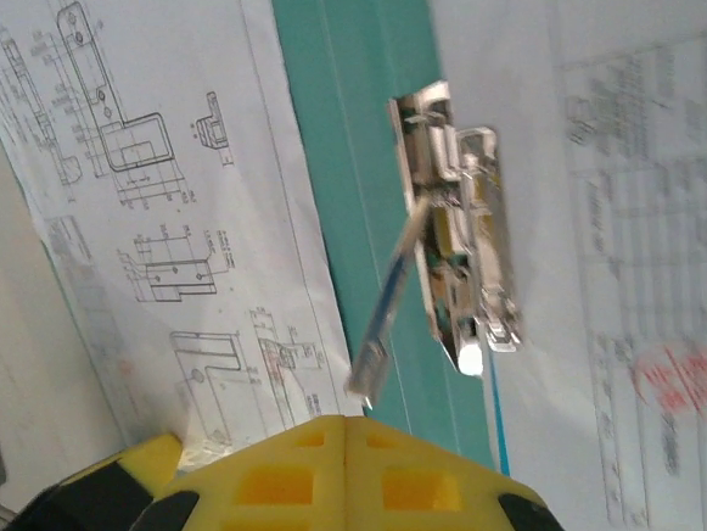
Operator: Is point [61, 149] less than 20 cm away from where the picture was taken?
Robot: No
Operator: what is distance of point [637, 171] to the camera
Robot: Close to 12.6 cm.
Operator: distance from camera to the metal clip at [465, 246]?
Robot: It's 15.6 cm away.
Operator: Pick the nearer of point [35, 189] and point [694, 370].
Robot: Point [694, 370] is closer to the camera.
